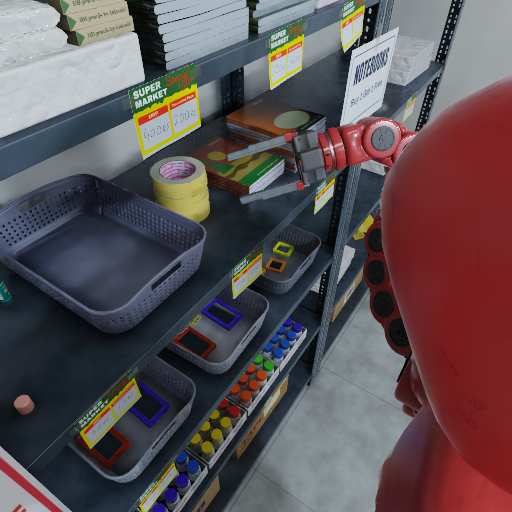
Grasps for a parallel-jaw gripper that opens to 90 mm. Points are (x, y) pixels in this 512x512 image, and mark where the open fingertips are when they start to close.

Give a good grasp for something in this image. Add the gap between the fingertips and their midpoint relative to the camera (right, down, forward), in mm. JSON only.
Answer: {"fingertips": [[11, 417], [40, 396]], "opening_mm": 43, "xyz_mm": [-335, 220, 599]}

